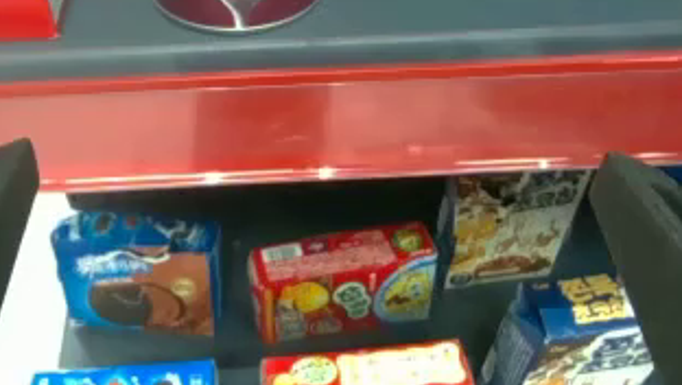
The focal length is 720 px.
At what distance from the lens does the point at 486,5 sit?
266mm

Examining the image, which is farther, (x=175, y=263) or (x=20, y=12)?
(x=175, y=263)

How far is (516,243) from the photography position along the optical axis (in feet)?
2.064

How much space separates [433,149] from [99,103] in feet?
0.391

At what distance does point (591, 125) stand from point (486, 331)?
1.279 ft

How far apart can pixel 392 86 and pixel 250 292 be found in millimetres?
409

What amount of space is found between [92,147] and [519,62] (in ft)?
0.492

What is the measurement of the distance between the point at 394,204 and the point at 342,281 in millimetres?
114

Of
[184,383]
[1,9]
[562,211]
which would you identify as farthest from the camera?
[562,211]

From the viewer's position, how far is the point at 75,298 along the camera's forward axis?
1.904 feet

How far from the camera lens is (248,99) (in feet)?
0.797

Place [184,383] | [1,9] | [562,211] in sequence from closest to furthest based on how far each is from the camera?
[1,9], [184,383], [562,211]

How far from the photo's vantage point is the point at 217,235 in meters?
0.579

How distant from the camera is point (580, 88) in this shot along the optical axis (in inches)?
10.31

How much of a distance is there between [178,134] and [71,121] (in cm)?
3.7

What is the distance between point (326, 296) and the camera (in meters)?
0.581

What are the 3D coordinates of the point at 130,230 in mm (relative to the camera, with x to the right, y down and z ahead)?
(-172, 31, 567)

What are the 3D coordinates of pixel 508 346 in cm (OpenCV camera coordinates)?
(11.4, 10.7, 50.9)

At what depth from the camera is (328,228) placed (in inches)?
25.06

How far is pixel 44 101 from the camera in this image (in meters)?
0.231

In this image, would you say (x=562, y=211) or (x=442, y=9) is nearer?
(x=442, y=9)

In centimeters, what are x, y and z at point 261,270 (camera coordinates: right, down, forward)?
(-6.4, 6.2, 56.4)
